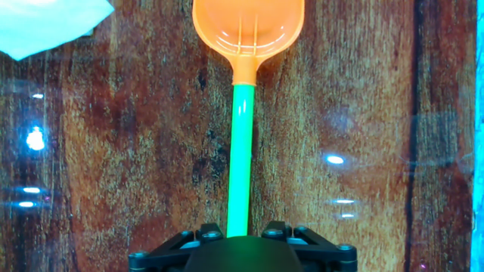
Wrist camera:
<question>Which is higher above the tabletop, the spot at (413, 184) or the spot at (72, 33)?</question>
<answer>The spot at (72, 33)</answer>
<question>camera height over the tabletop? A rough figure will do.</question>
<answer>34 cm</answer>
